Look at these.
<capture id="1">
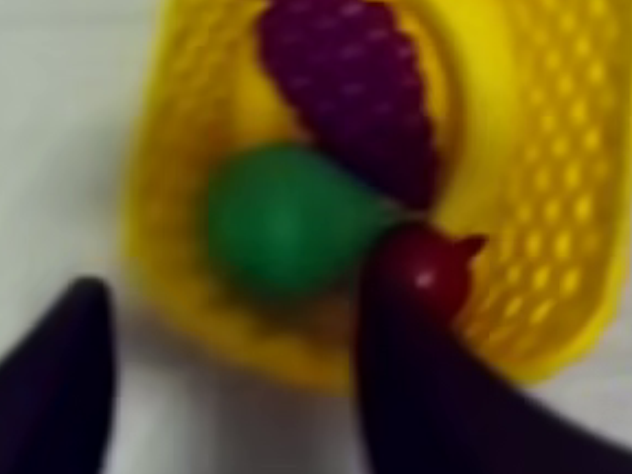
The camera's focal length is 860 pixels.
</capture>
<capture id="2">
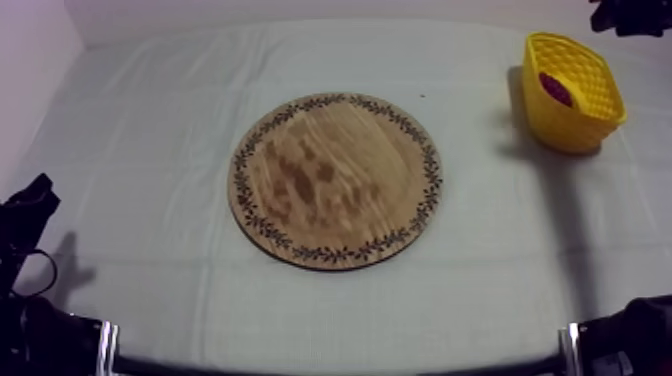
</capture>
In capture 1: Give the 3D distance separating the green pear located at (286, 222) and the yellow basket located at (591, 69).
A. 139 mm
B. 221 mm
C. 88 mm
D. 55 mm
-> A
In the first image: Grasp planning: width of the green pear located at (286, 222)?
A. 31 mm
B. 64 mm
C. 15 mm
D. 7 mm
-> B
